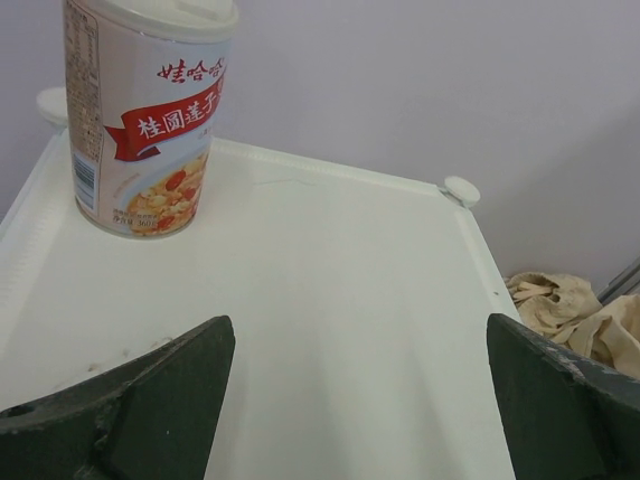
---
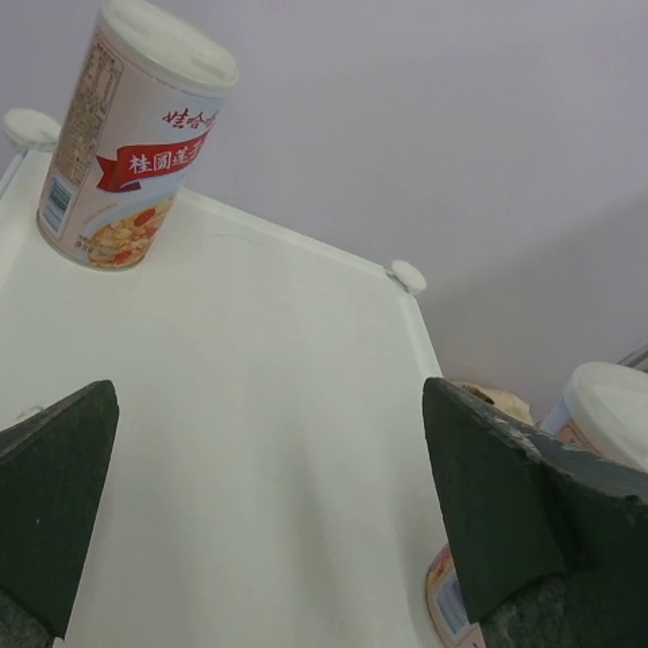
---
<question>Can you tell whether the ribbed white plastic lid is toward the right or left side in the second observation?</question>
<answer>Left</answer>
